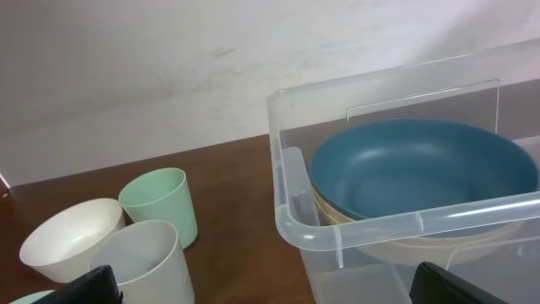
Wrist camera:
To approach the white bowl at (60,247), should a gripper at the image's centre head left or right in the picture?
left

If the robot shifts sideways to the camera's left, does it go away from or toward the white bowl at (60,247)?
toward

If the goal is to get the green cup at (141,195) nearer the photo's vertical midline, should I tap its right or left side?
left

